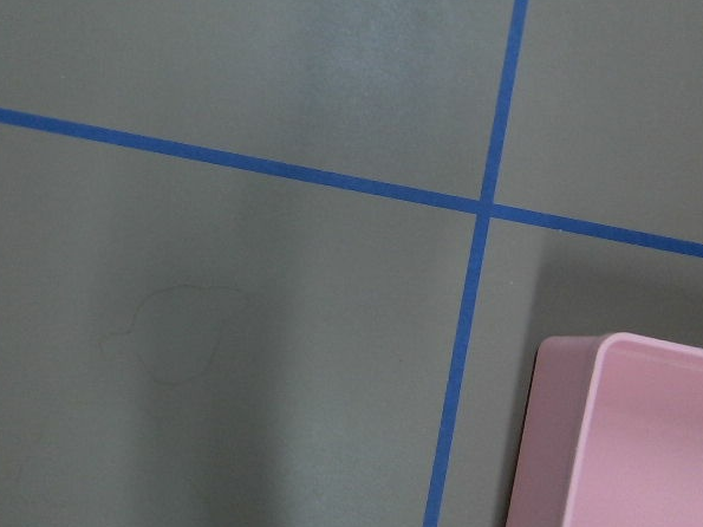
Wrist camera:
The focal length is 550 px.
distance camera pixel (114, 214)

382 mm.

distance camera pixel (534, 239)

396 mm.

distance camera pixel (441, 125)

397 mm.

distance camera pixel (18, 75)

384 mm.

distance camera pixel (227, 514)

376 mm.

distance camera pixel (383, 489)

382 mm.

